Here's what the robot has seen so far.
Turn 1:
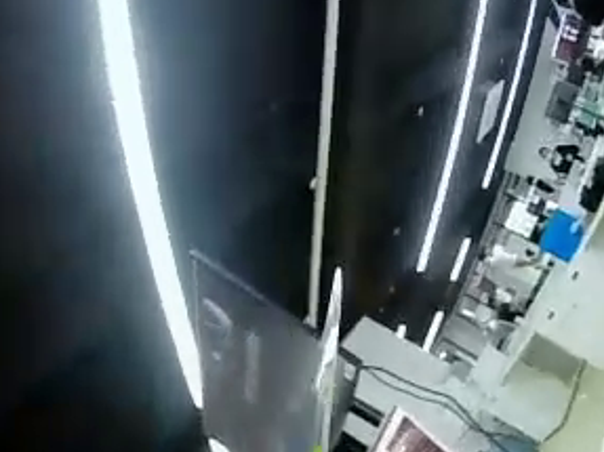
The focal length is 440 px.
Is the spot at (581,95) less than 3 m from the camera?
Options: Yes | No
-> No
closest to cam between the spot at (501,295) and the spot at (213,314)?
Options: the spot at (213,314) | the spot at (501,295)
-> the spot at (213,314)
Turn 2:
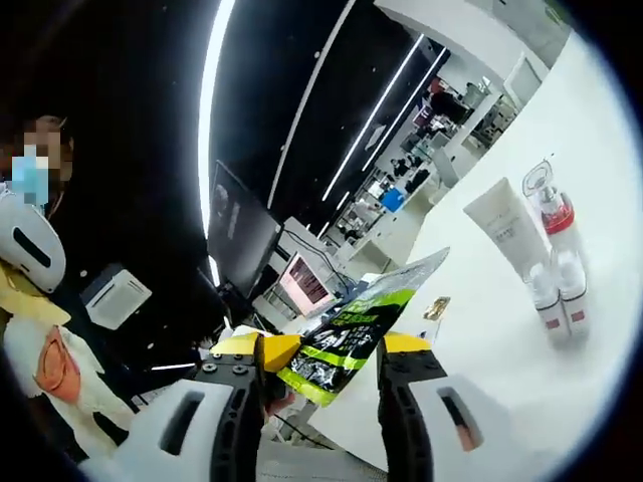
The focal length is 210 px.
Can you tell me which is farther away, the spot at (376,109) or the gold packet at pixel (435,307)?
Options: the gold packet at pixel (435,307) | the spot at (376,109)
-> the spot at (376,109)
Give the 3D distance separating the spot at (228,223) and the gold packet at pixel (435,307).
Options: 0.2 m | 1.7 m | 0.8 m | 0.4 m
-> 0.8 m
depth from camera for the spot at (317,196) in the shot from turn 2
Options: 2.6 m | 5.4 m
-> 5.4 m
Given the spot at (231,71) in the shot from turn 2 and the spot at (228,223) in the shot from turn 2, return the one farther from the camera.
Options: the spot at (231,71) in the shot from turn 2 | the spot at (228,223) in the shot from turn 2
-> the spot at (231,71) in the shot from turn 2
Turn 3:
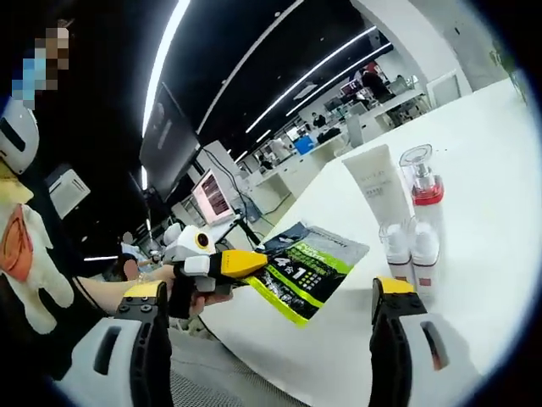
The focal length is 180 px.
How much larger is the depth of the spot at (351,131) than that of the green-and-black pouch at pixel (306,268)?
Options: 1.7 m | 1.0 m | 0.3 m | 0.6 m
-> 1.7 m
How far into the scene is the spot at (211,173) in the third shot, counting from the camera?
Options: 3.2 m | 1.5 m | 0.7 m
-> 0.7 m
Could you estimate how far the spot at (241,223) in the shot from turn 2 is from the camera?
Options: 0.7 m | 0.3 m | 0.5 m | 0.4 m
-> 0.7 m
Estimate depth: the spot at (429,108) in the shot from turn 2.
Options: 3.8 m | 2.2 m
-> 3.8 m
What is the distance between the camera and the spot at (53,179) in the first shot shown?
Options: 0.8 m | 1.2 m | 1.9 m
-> 1.9 m
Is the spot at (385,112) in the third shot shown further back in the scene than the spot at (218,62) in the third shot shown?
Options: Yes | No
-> No
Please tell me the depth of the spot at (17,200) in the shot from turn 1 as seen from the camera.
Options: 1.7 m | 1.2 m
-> 1.7 m
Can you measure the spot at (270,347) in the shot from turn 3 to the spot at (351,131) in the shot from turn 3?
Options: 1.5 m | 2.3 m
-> 2.3 m
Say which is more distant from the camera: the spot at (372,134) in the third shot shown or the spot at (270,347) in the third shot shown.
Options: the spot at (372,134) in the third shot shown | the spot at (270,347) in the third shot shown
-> the spot at (372,134) in the third shot shown
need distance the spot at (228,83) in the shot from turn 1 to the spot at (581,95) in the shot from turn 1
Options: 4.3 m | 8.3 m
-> 4.3 m
